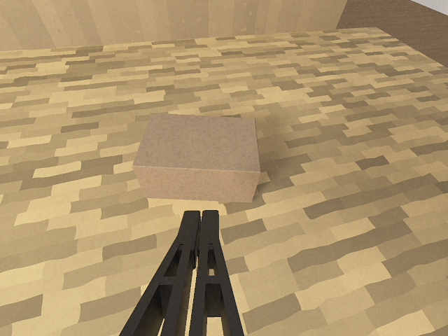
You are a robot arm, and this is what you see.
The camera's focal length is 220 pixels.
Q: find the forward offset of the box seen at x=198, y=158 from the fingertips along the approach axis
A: Around 8.0 centimeters forward.
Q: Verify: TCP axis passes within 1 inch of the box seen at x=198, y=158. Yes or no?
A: yes
